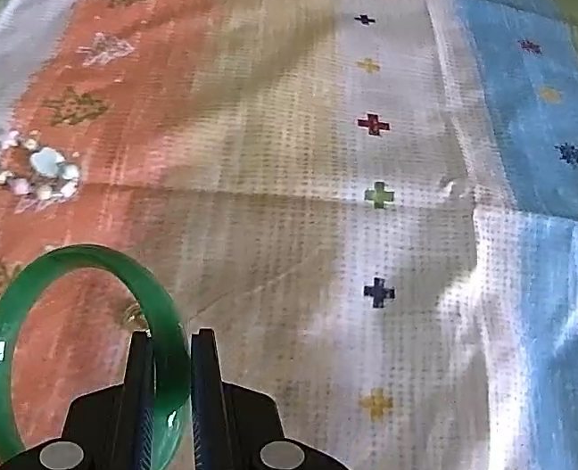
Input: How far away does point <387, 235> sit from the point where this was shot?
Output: It's roughly 28.7 cm from the lens.
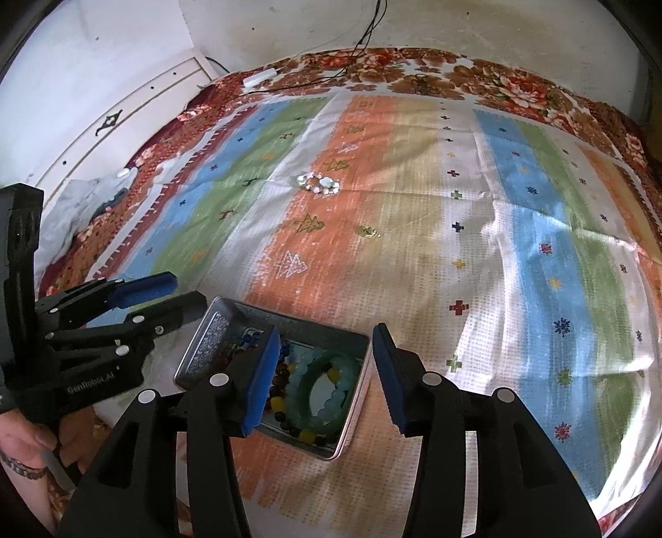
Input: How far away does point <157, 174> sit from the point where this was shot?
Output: It's roughly 52.7 cm from the lens.
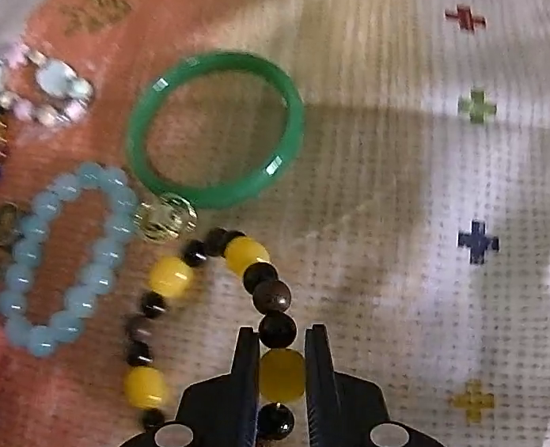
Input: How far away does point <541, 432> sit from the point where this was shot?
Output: It's roughly 13.0 cm from the lens.
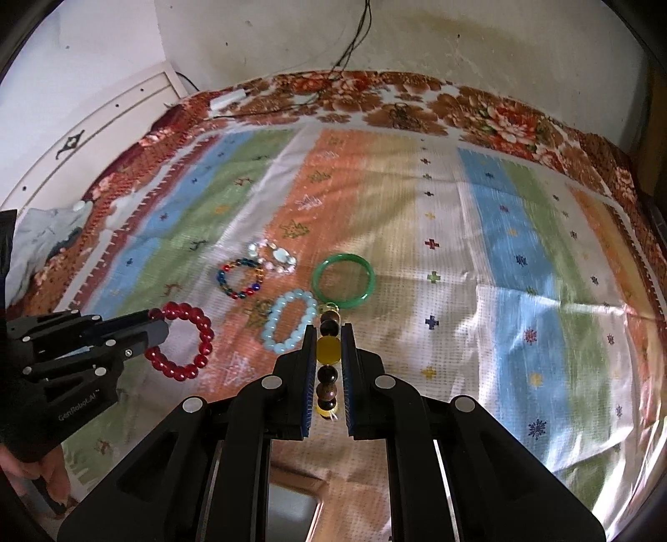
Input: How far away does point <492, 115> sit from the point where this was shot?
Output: It's roughly 55.8 cm from the lens.
